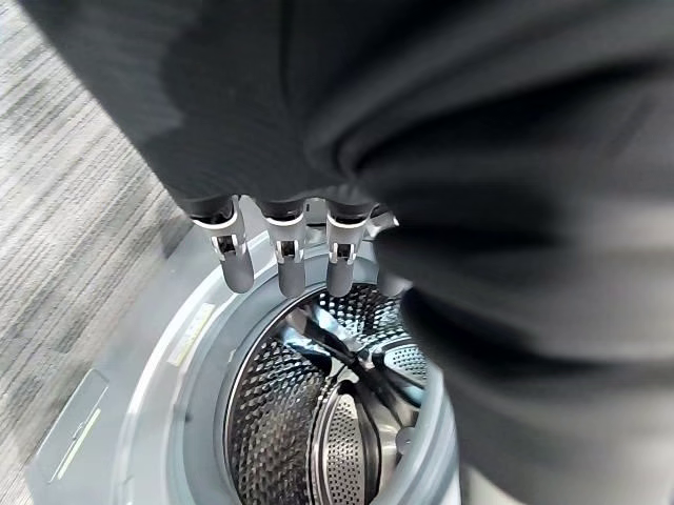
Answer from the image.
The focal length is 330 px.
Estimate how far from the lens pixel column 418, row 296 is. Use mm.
86 millimeters
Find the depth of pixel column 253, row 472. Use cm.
50.4 centimeters
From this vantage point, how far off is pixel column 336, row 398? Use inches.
28.5 inches
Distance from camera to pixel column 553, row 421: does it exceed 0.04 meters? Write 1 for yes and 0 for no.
1
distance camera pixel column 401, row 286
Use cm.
13.7 centimeters
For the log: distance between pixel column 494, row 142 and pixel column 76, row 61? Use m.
0.076 meters
